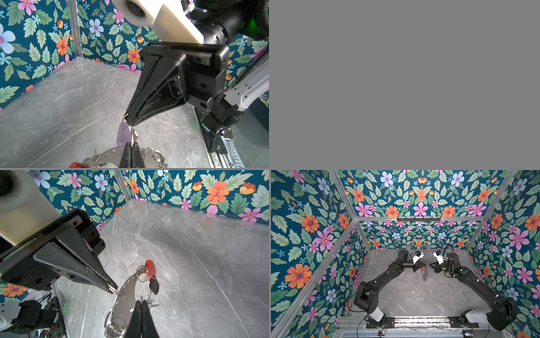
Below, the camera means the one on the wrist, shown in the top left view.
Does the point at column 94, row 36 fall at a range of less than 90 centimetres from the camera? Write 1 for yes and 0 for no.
1
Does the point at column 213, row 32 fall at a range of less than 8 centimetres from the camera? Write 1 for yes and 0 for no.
0
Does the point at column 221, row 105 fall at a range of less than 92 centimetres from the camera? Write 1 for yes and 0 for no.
1
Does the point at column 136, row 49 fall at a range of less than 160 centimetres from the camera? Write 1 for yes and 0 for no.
1
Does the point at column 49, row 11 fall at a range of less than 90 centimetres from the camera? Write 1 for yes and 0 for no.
1
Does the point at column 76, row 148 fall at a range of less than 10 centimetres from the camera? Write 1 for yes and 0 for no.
0
